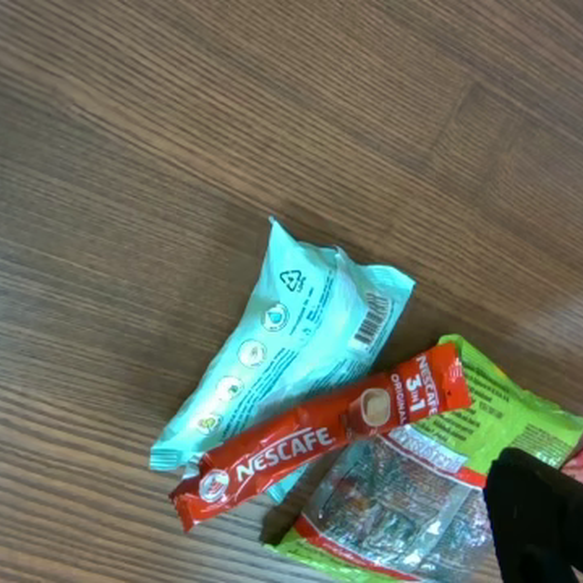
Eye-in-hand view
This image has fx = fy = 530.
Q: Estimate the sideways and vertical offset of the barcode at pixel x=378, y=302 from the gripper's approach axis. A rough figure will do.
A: 7 cm right and 4 cm down
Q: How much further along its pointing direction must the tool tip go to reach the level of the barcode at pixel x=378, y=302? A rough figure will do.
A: 14 cm
